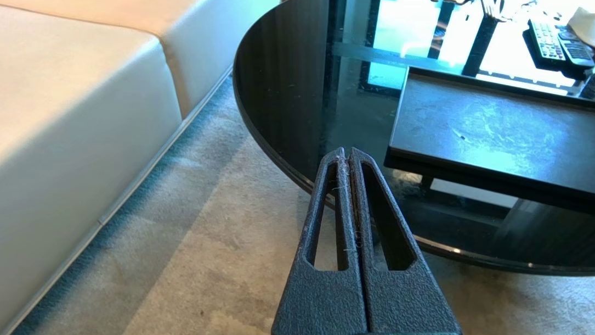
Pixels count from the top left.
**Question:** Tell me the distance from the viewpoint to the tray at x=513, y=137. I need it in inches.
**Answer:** I'd say 21.8 in.

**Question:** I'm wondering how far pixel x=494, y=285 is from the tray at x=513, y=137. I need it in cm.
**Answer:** About 45.7 cm apart.

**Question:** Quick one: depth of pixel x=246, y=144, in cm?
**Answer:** It's about 120.9 cm away.

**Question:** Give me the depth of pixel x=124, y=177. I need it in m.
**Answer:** About 0.863 m from the camera.

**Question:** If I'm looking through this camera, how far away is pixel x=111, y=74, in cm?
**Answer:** Close to 75.0 cm.

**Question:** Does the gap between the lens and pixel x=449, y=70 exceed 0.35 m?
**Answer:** Yep

